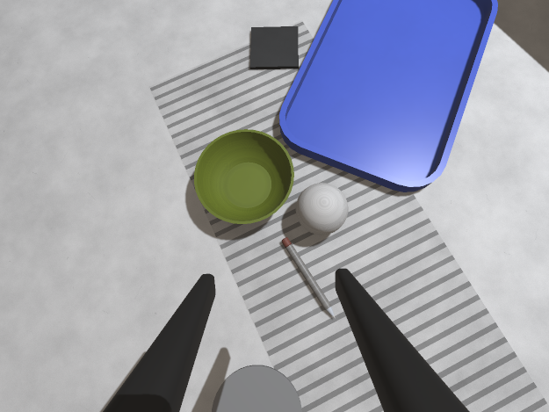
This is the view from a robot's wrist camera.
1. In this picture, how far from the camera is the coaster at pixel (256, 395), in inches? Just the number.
12.7
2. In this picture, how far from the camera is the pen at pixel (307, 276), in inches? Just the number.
13.7
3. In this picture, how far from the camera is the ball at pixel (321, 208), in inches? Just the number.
12.5
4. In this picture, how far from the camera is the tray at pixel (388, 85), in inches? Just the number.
16.2
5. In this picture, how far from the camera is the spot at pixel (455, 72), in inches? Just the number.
16.3
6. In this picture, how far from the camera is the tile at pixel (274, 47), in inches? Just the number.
17.0
